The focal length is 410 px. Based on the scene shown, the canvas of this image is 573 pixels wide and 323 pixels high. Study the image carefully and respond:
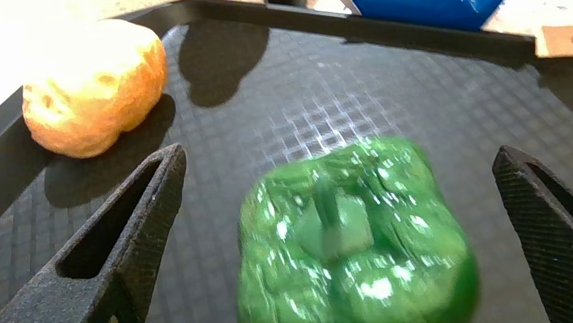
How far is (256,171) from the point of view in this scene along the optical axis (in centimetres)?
22.1

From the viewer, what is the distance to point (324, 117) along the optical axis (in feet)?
0.789

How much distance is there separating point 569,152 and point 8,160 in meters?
0.311

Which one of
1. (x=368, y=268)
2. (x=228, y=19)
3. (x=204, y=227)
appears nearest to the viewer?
(x=368, y=268)

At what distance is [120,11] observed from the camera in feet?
1.132

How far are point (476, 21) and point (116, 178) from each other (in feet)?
0.788

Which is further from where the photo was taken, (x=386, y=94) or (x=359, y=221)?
(x=386, y=94)

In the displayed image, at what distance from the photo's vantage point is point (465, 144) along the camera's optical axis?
211mm

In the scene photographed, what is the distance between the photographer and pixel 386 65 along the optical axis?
0.263 meters

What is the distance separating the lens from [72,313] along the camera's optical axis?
70 mm

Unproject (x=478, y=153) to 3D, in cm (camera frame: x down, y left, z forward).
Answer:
(-0.4, -10.0, 20.6)

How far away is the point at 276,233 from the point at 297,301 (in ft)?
0.070

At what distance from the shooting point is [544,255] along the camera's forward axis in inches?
3.71

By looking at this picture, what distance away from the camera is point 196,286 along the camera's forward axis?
0.183m

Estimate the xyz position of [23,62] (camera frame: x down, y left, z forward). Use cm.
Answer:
(-7.4, 19.8, 31.9)

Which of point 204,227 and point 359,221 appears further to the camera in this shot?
point 204,227

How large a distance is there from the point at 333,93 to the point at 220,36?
0.113 m
